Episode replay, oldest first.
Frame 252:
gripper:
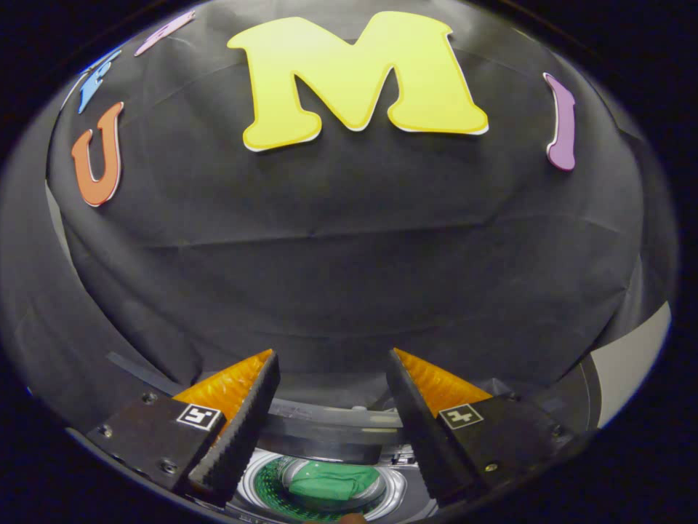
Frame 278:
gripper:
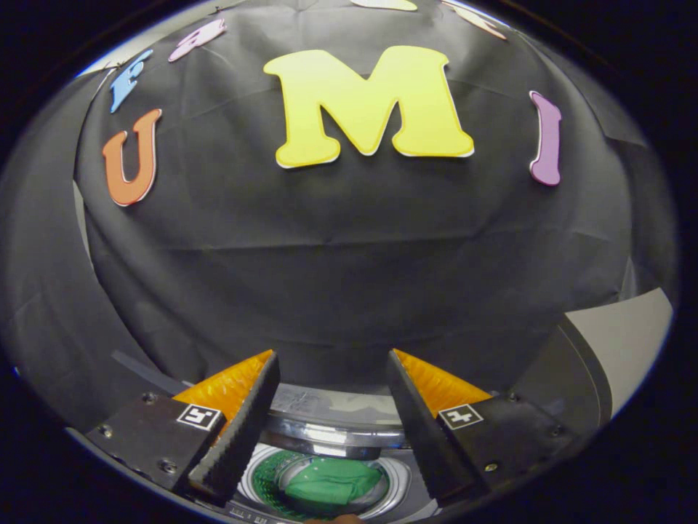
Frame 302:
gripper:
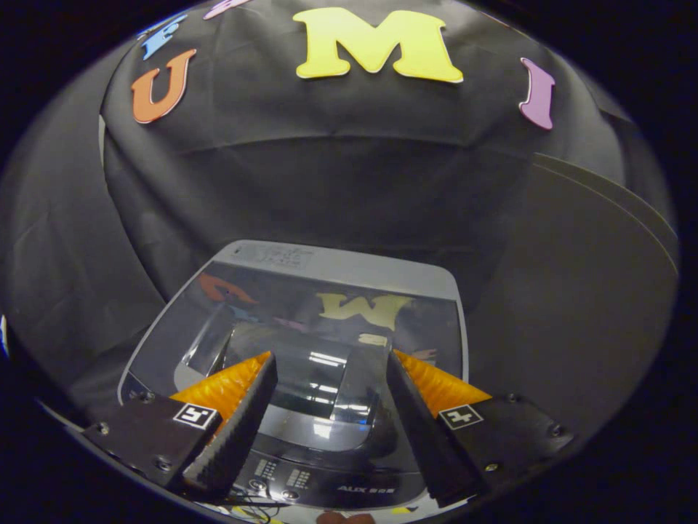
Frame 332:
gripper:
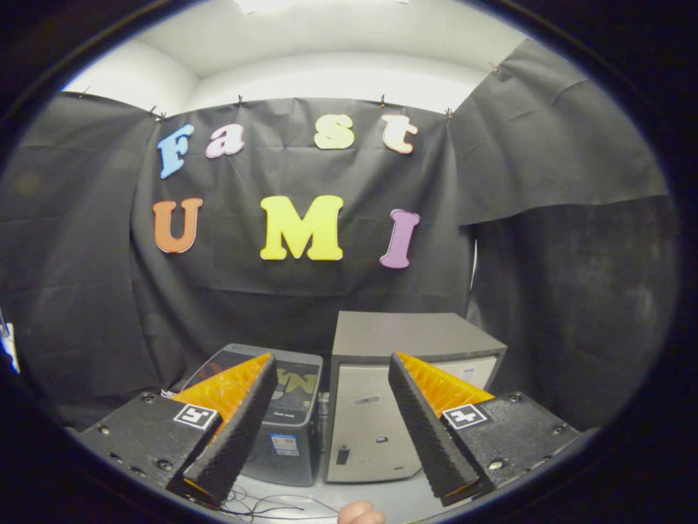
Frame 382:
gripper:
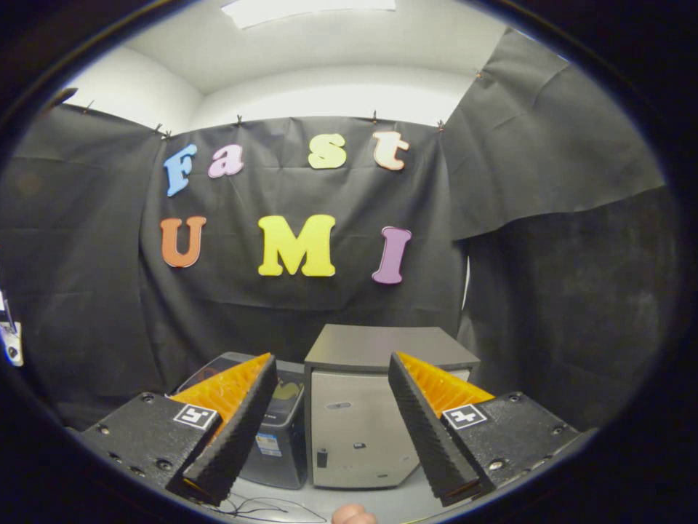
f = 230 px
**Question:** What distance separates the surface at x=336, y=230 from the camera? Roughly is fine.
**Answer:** 105 cm

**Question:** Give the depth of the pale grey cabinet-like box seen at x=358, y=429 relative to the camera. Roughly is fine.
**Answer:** 40 cm

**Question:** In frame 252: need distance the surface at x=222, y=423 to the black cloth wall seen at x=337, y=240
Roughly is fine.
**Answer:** 37 cm

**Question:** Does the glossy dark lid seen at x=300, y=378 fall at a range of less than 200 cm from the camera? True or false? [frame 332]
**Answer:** True

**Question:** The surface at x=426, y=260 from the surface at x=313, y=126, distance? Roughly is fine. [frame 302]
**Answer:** 52 cm

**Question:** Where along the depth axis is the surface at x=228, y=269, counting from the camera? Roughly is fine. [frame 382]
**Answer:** 104 cm

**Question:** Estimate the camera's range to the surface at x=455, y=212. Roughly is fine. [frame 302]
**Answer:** 56 cm

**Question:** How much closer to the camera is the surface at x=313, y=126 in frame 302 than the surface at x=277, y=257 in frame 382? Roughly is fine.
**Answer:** 59 cm

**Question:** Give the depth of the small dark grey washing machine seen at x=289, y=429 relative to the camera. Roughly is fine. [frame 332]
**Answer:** 37 cm

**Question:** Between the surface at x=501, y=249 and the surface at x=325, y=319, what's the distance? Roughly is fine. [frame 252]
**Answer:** 43 cm

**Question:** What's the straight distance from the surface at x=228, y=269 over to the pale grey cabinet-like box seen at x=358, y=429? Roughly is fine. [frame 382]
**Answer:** 97 cm

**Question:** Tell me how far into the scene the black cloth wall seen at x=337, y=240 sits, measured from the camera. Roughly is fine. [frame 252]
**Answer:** 41 cm

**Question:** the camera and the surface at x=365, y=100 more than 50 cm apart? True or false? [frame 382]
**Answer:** True

